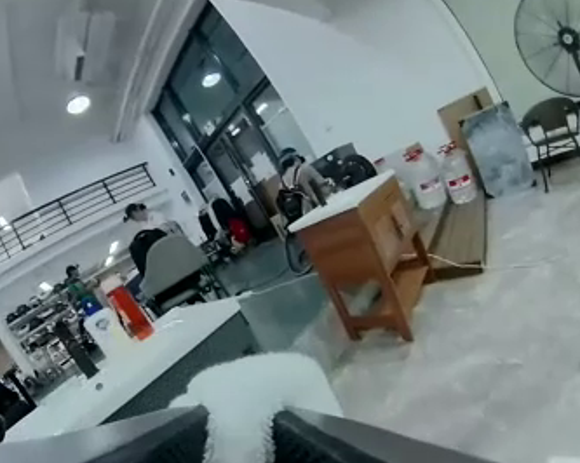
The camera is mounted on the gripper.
- Please tell me the depth of the point at (377,241) as seen from the camera.
- About 3.9 feet from the camera.
- Camera-to-point at (424,298) range?
- Estimated at 5.1 feet.
- What depth does the camera see the point at (178,60) at?
- That's 17.0 feet.
